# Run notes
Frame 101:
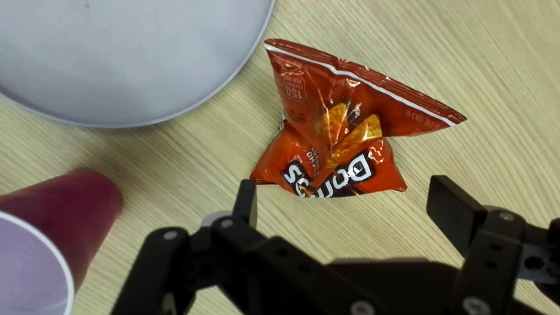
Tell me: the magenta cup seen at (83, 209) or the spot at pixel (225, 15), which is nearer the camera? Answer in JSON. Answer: {"answer": "magenta cup seen at (83, 209)"}
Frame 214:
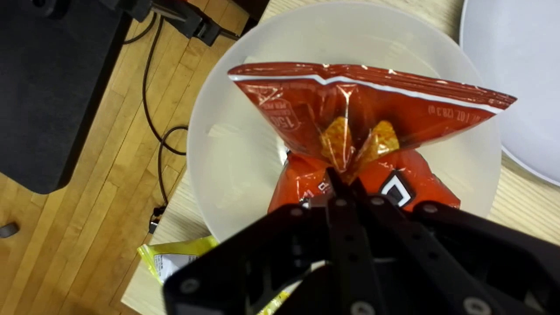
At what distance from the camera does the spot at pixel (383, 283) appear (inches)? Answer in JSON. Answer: {"answer_in": 3.4}
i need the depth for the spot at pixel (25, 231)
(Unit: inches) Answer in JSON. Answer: {"answer_in": 49.8}
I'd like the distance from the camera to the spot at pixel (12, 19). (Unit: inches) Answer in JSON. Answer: {"answer_in": 10.1}
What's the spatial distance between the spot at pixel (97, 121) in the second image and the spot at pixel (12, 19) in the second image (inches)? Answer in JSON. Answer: {"answer_in": 38.3}
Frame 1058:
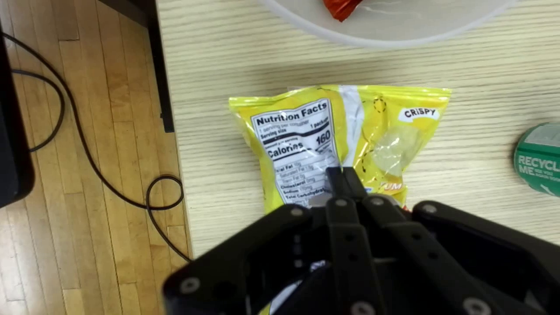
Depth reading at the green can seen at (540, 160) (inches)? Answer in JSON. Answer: {"answer_in": 9.2}
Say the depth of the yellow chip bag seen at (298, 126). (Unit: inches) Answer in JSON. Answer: {"answer_in": 6.5}
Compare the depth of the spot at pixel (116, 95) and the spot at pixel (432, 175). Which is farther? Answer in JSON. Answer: {"answer": "spot at pixel (116, 95)"}
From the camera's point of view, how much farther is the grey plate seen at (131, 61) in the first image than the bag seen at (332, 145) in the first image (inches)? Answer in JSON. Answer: {"answer_in": 2.3}
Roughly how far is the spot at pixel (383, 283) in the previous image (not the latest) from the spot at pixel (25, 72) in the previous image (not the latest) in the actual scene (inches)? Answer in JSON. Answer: {"answer_in": 12.4}
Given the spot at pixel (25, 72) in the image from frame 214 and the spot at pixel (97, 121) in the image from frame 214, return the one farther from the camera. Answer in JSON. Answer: {"answer": "spot at pixel (97, 121) in the image from frame 214"}
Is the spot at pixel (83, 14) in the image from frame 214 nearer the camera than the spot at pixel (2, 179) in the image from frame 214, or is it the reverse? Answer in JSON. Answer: {"answer": "spot at pixel (83, 14) in the image from frame 214"}
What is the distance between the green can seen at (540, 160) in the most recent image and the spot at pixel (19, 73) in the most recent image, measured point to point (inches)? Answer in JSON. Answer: {"answer_in": 46.5}
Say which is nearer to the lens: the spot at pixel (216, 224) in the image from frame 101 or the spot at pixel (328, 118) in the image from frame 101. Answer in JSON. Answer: {"answer": "spot at pixel (216, 224) in the image from frame 101"}
